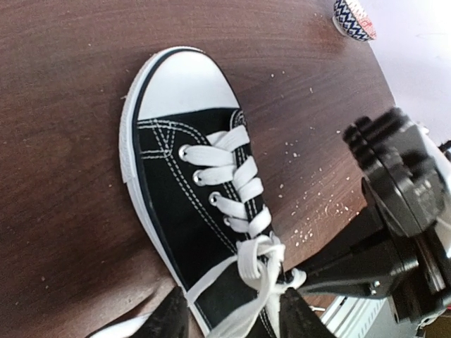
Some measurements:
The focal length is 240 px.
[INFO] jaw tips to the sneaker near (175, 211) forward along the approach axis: 5.3 cm
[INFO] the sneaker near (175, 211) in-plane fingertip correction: left: 3.5 cm and up: 1.1 cm
